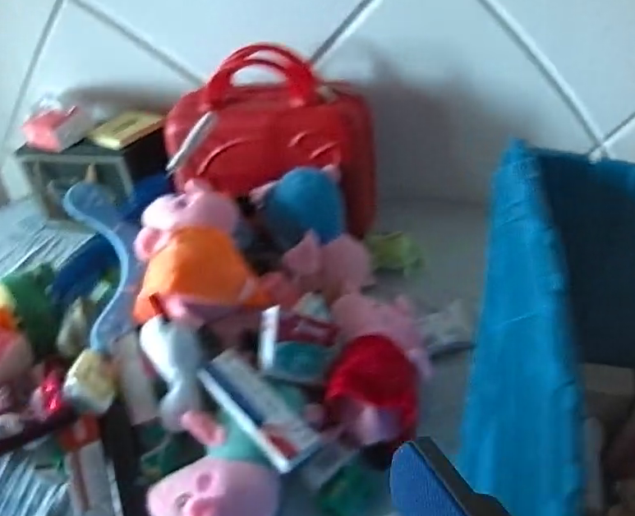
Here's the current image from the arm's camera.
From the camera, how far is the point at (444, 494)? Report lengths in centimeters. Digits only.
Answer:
9.3
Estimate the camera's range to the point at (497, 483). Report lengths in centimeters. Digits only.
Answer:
23.1
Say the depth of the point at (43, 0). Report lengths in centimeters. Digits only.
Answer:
74.5
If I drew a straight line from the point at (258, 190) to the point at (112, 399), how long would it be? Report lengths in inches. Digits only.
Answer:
13.1
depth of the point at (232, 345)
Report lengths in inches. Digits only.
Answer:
20.6
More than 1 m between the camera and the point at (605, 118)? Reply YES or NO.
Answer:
NO
